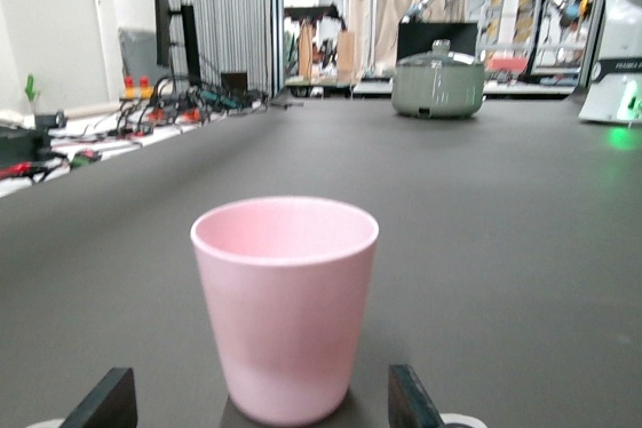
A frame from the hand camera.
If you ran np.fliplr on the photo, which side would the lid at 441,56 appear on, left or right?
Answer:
Left
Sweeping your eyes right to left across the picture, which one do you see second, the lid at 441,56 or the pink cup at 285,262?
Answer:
The pink cup
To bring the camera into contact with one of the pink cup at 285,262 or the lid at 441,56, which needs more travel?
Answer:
The lid
